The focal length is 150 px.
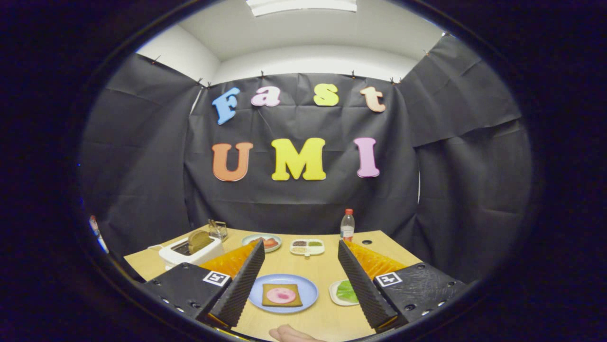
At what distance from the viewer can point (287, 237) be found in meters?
0.78

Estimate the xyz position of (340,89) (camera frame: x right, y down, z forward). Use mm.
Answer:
(264, -782, 1034)

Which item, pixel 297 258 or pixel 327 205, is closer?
pixel 297 258

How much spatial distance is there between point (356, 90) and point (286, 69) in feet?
2.26

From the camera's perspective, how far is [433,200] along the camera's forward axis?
73.0 cm

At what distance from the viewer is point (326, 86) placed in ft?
3.38

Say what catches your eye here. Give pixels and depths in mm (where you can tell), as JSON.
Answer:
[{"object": "small clear holder", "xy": [218, 230]}, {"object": "white toaster", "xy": [189, 254]}, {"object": "blue plate", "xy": [303, 292]}, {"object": "white divided dish", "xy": [307, 246], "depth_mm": 642}, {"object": "light wooden table", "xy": [322, 270], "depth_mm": 449}, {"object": "red cap", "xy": [349, 212], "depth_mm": 625}]

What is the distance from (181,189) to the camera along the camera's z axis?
870 mm

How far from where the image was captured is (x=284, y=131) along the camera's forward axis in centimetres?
101.0

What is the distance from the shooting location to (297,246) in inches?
25.28

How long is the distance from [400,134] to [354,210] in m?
0.72

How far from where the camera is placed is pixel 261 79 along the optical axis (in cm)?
104.6

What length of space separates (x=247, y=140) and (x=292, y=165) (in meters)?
0.39

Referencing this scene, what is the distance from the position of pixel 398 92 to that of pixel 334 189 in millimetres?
1134

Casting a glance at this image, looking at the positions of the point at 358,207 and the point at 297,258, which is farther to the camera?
the point at 358,207

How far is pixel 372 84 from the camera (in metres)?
1.03

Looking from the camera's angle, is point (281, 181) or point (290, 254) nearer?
point (290, 254)

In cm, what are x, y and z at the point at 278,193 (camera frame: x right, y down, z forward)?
(-19.0, 14.1, 97.6)
